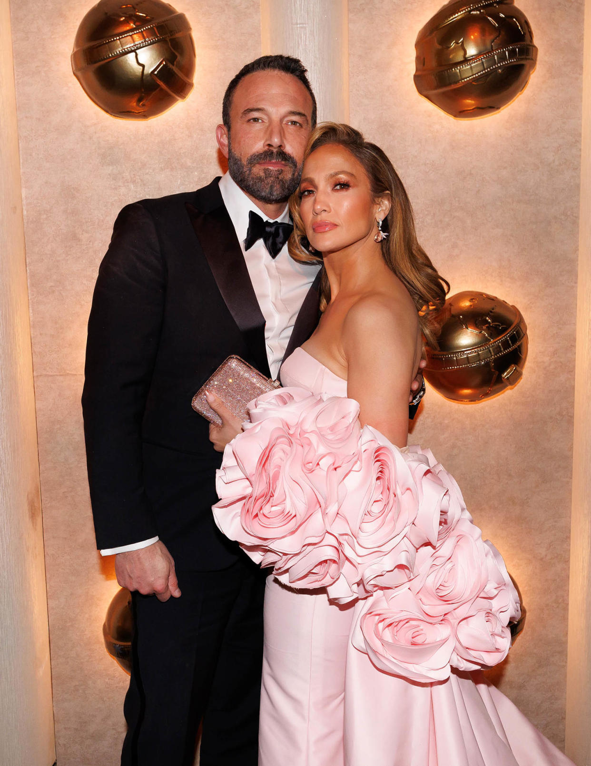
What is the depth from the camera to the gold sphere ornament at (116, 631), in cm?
250.2
